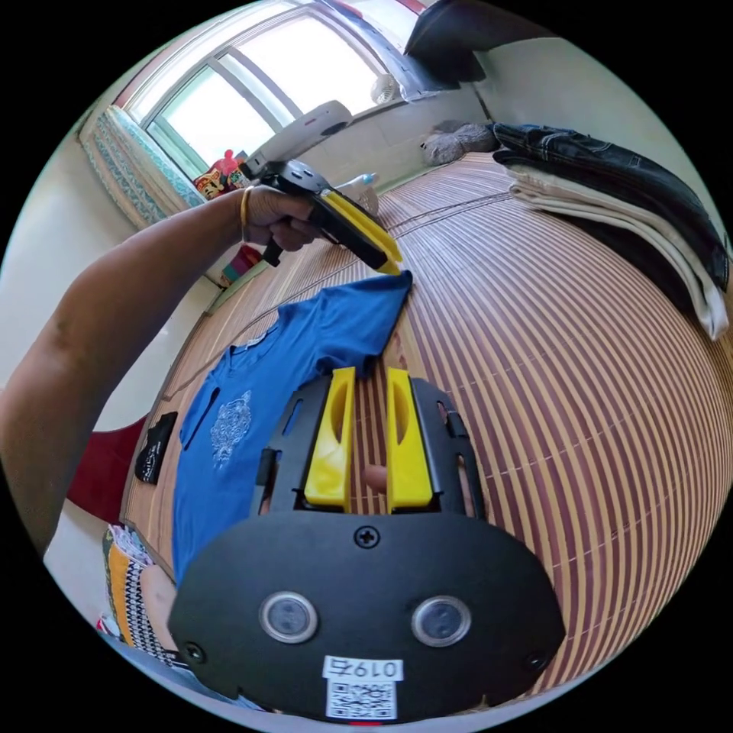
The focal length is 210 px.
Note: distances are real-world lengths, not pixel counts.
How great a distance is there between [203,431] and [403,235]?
2.663ft

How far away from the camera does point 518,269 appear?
268mm

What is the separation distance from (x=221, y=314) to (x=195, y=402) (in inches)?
44.27

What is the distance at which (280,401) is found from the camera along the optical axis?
387 mm

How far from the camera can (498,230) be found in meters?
0.34

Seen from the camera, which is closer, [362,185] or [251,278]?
[362,185]

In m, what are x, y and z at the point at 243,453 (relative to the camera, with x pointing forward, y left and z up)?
(0.363, 0.250, -0.158)

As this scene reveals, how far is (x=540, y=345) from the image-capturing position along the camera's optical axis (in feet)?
0.66

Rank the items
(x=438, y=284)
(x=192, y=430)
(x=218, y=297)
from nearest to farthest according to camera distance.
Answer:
(x=438, y=284), (x=192, y=430), (x=218, y=297)

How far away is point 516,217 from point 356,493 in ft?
2.03

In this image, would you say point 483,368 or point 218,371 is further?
point 218,371

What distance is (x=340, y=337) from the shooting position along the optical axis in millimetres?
385

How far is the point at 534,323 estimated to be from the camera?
216 millimetres

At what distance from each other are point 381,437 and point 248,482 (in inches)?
10.75

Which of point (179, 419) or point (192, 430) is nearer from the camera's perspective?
point (192, 430)

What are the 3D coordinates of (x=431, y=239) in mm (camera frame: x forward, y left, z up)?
(441, -150, 322)

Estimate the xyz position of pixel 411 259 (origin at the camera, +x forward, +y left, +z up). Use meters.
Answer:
(0.428, -0.094, 0.253)

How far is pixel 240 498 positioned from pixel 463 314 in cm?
49.0

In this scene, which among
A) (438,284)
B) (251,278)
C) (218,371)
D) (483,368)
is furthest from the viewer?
(251,278)

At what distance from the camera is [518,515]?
0.442 feet

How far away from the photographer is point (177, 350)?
138.2 centimetres

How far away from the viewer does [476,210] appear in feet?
1.42

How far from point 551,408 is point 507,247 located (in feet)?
1.02
